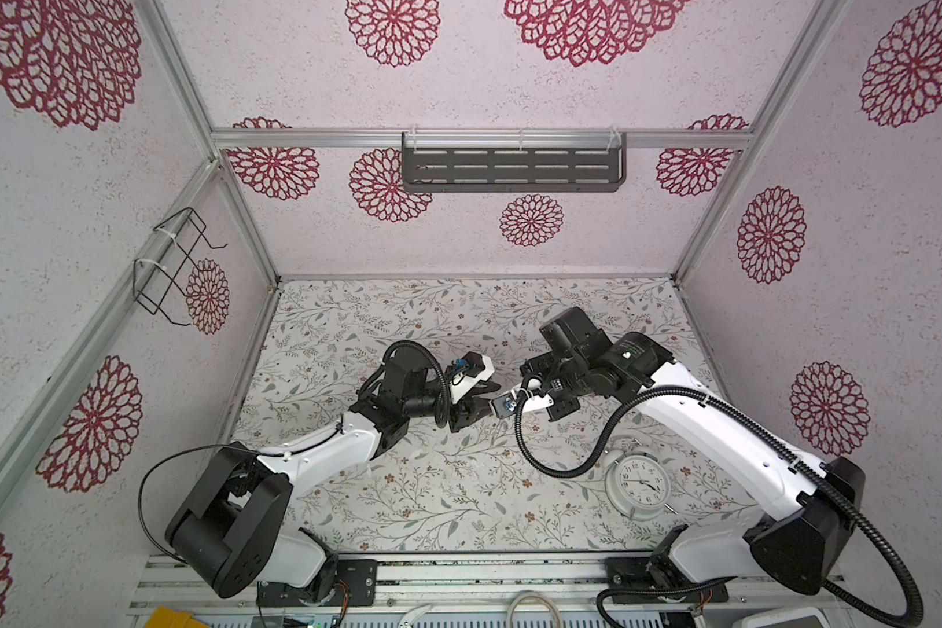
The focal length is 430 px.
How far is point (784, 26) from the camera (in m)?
0.801
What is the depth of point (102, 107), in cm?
68.0
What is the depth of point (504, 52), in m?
0.831
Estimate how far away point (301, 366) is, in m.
1.046
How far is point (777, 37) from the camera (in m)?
0.813
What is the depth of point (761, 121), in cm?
91.7
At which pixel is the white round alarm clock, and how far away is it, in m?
(637, 486), 0.826 m
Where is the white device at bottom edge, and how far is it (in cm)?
(805, 617), 68.7 cm
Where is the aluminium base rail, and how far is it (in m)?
(417, 584), 0.770 m
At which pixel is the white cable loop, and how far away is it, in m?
(511, 606), 0.720 m
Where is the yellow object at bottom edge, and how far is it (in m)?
(166, 617), 0.704 m
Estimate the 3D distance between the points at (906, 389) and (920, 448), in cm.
8.6
